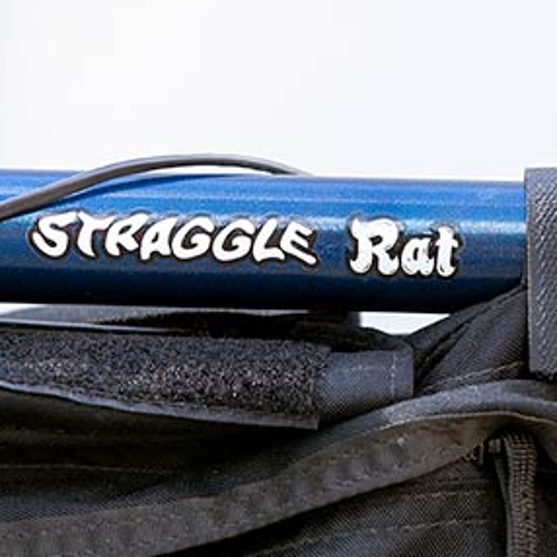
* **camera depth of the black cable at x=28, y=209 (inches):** 26
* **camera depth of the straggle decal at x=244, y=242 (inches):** 26
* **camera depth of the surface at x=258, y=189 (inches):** 26
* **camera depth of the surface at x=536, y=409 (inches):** 25
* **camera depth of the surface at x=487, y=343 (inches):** 25
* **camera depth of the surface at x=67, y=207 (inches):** 27
